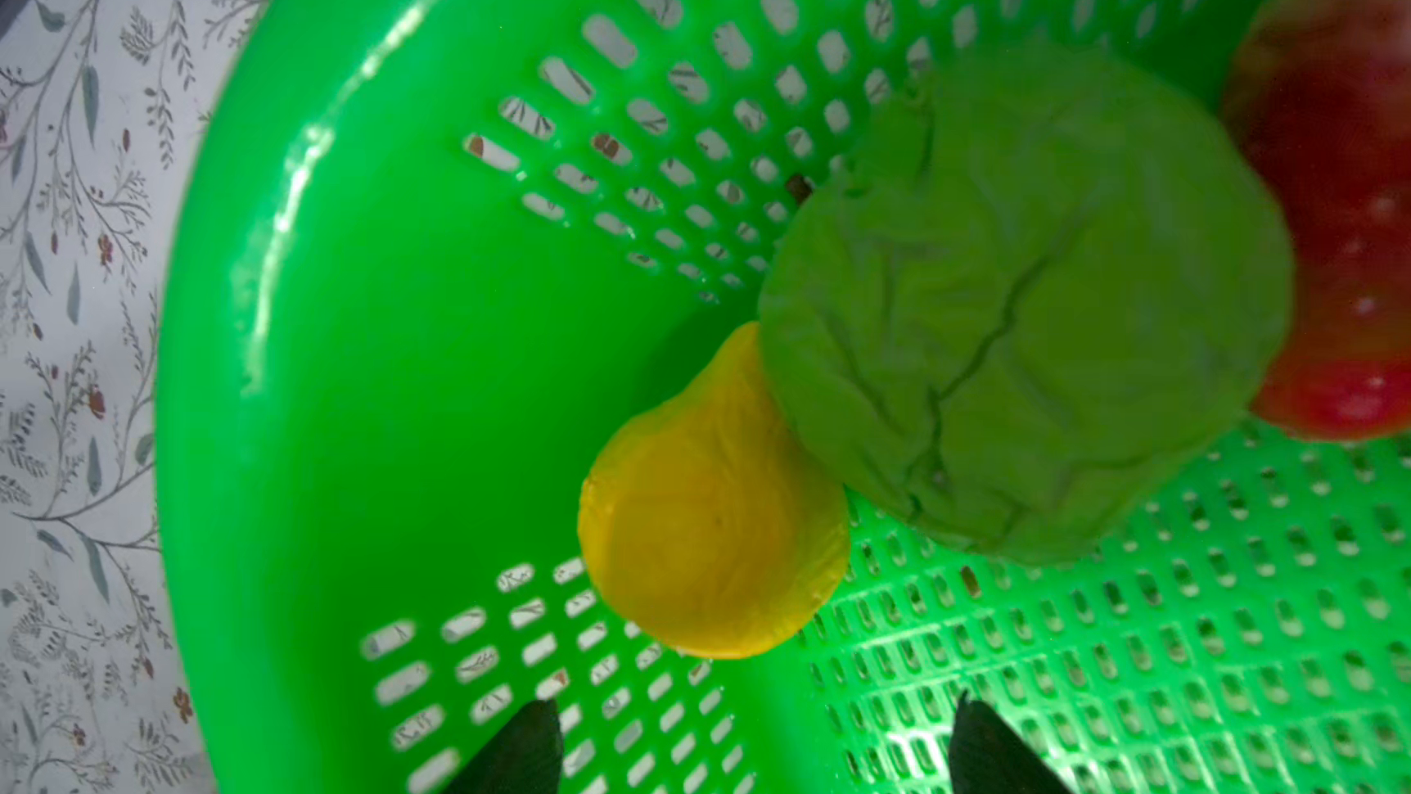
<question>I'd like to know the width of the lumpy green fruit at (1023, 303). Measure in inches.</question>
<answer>2.0 in</answer>
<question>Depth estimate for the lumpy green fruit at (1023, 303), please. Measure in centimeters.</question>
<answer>5.9 cm</answer>
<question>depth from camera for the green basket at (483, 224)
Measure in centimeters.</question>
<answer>8.1 cm</answer>
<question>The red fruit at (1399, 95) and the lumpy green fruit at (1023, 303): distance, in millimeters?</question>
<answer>51 mm</answer>
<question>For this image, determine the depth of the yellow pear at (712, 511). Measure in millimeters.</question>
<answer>96 mm</answer>
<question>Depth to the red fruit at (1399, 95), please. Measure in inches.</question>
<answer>2.5 in</answer>
